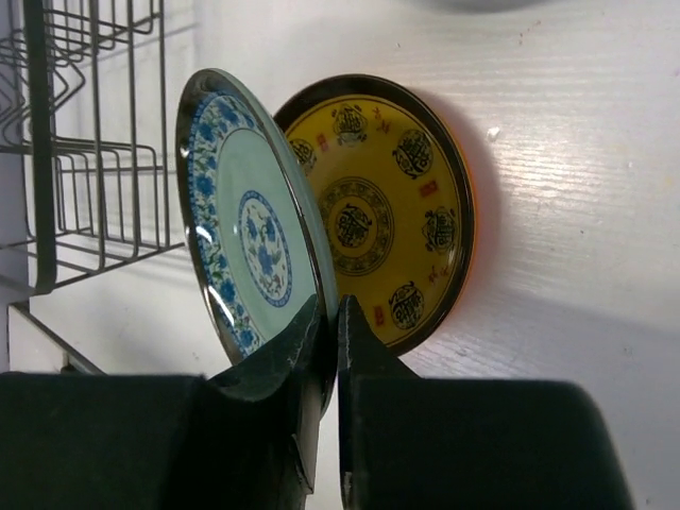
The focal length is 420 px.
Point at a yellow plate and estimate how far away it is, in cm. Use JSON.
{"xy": [384, 164], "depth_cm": 21.4}
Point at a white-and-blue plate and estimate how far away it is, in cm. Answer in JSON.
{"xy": [256, 234], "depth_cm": 19.0}
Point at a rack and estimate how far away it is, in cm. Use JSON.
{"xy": [114, 172], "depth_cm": 40.4}
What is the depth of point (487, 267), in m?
0.20
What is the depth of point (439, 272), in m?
0.20
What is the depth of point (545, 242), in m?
0.18
